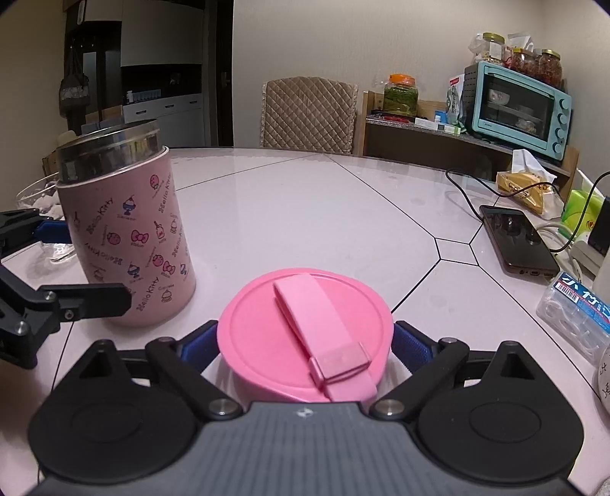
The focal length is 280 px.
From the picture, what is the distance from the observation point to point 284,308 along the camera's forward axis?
0.14 m

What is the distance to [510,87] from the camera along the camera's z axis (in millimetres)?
696

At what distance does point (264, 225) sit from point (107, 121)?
8.142ft

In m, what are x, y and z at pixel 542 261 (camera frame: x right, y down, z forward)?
(0.254, 0.005, 0.229)

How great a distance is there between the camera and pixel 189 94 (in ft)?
7.88

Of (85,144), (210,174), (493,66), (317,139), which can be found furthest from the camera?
(317,139)

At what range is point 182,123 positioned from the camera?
2416 mm

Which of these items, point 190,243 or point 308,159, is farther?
point 308,159

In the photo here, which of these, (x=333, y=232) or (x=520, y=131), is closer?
(x=333, y=232)

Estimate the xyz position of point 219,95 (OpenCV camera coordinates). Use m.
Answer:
(-0.985, -1.813, 2.693)

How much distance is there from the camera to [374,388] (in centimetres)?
10.8

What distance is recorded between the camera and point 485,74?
703 millimetres

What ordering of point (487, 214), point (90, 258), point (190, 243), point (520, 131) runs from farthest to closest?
point (520, 131)
point (487, 214)
point (190, 243)
point (90, 258)

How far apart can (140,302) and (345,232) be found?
207 mm

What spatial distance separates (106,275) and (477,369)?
0.650 ft

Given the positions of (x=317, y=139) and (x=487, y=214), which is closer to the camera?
(x=487, y=214)

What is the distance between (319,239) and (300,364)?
0.577 feet

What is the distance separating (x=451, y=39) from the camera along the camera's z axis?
0.86m

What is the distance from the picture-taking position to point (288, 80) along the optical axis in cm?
107.1

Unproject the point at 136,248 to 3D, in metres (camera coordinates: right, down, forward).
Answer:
(-0.101, -0.005, 0.146)

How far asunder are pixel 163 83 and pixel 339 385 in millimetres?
3104

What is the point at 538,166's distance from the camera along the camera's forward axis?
1.329ft

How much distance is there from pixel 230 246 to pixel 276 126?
1073mm
